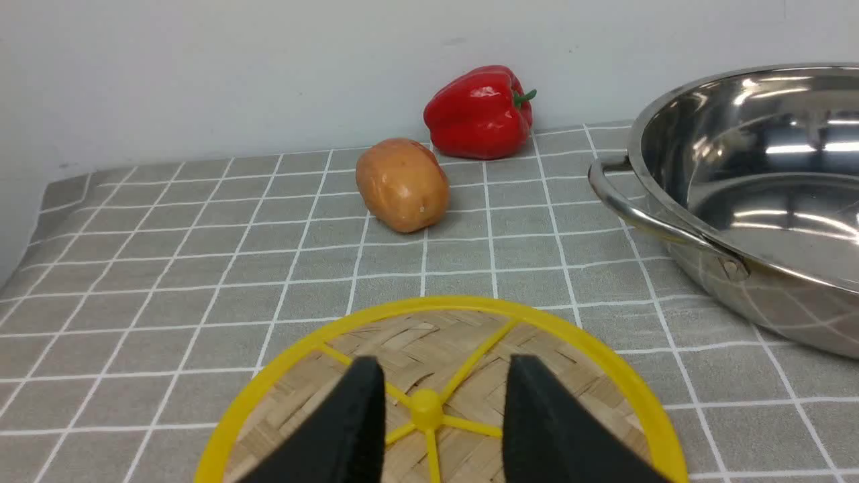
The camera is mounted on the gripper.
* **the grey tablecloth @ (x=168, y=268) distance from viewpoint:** 17 inches.
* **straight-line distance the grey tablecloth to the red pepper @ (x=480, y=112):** 11 inches.
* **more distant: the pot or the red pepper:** The red pepper.
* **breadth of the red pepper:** 4 inches.
